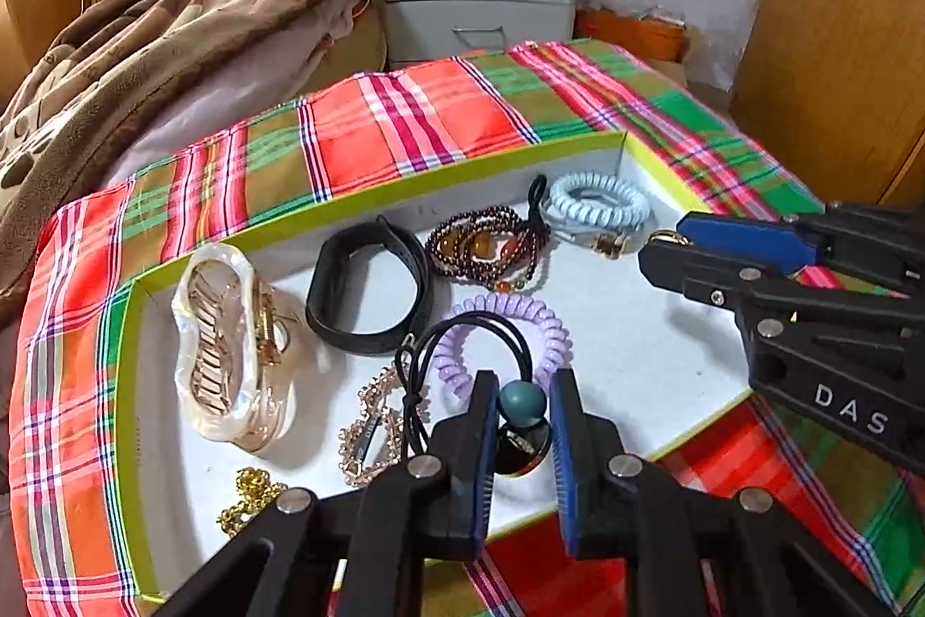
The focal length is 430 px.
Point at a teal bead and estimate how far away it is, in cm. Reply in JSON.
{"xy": [522, 401], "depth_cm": 10.6}
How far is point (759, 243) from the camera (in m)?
0.14
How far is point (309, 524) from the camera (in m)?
0.06
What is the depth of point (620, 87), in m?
0.32
